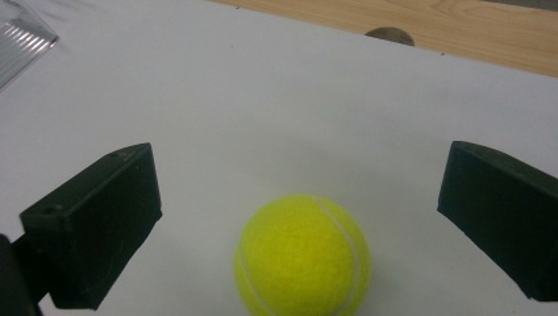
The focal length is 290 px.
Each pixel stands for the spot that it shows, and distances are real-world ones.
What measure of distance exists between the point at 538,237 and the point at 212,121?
211mm

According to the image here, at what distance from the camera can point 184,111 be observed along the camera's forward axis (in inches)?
9.68

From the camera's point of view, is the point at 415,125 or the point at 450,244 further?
the point at 415,125

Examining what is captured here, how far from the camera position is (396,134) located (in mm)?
202

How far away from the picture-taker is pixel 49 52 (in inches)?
12.59

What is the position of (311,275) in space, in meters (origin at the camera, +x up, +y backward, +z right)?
(-0.046, -0.112, 0.013)

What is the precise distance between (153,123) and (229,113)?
0.225 feet

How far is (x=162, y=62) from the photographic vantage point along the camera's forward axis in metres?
0.28

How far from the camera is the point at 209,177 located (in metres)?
0.21

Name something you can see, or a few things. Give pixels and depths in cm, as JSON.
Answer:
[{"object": "tray", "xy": [23, 40], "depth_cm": 33.4}, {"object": "ball", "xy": [303, 257], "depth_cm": 11.4}]

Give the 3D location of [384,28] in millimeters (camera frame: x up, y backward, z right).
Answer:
(126, -278, 104)

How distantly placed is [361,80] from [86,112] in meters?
0.25

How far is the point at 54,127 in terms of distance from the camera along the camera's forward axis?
0.865 ft

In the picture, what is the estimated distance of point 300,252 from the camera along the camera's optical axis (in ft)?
0.38

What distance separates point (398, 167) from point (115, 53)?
0.30 metres

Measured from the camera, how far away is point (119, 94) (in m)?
0.27

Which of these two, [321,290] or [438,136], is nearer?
[321,290]

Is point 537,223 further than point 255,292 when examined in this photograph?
No
